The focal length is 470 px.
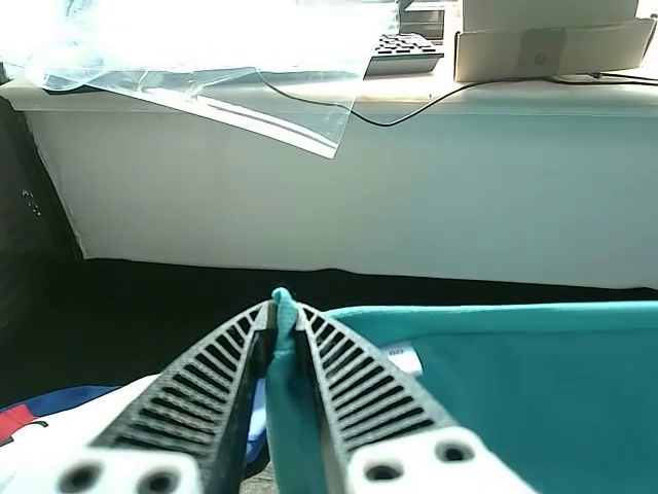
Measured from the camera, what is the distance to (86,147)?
643mm

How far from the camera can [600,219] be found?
54.7 centimetres

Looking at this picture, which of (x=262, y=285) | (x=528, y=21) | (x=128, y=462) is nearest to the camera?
(x=128, y=462)

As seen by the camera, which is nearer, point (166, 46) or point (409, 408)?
point (409, 408)

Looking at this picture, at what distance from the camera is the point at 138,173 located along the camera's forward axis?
651mm

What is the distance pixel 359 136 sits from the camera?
56.4cm

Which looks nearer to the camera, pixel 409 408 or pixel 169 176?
pixel 409 408

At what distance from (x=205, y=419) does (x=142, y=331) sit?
58.7 centimetres

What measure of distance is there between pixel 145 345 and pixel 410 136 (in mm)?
424

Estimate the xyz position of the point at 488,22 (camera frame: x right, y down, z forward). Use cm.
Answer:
(18.4, -23.5, 50.5)

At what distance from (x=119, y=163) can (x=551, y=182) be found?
21.80 inches

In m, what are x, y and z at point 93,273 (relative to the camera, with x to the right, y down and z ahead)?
(-0.356, 0.051, 0.745)

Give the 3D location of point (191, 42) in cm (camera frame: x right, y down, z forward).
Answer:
(-16.1, -25.3, 60.0)

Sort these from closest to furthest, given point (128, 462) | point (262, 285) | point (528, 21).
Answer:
point (128, 462), point (528, 21), point (262, 285)

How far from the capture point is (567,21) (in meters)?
0.49

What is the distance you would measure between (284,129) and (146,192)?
0.25 m

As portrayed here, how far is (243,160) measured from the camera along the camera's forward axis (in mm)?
611

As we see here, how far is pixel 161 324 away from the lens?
63.8 centimetres

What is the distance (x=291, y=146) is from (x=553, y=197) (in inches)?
12.55

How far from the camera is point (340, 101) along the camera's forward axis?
0.52 metres

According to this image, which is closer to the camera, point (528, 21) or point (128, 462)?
point (128, 462)

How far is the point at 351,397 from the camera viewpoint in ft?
0.30

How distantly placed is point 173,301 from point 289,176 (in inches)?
9.89
